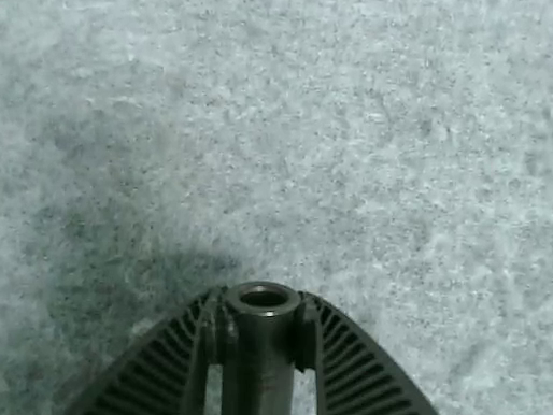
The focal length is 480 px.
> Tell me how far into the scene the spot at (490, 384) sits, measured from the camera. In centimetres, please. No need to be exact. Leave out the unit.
16
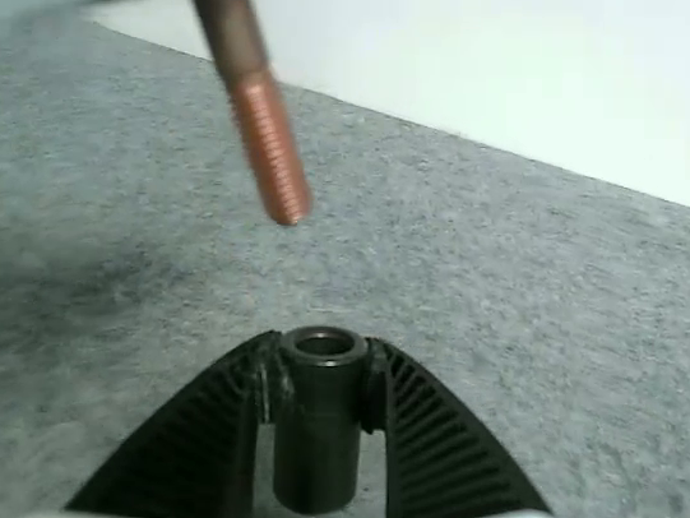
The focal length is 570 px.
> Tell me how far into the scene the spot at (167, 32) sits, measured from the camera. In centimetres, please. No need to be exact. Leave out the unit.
57
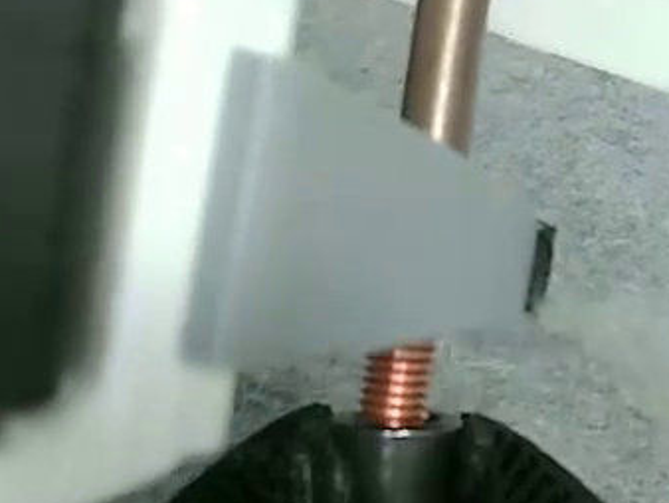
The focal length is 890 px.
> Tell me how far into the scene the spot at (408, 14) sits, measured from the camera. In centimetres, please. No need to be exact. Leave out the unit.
52
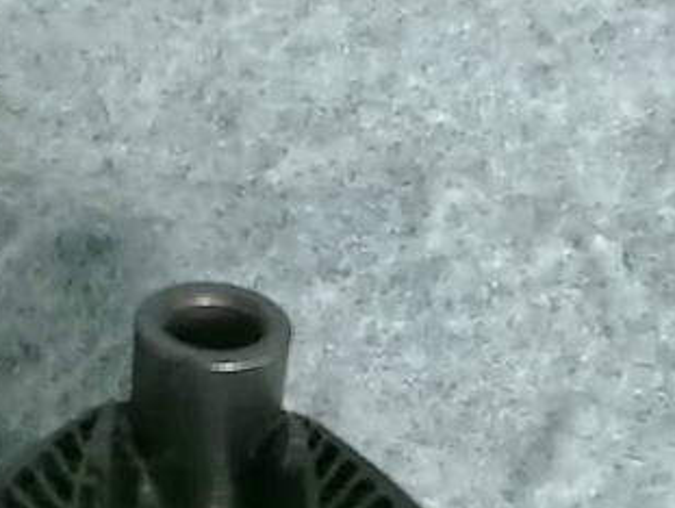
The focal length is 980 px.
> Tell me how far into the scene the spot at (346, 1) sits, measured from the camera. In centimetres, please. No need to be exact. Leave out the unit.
19
